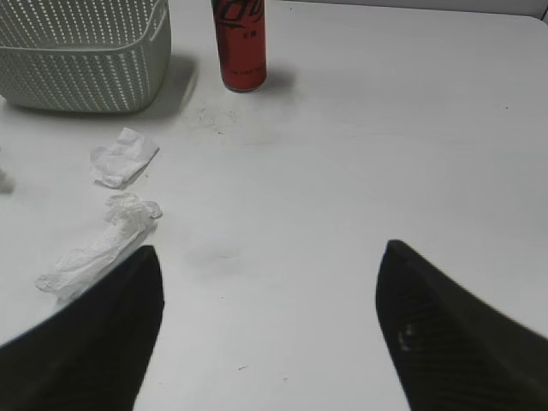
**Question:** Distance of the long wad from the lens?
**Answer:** 34.9 centimeters

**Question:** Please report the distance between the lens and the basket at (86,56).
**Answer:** 40.5 centimeters

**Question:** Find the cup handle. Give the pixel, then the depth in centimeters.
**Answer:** I don't see any cup handle in this image.

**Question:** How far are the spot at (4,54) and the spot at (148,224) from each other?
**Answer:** 22.0 centimeters

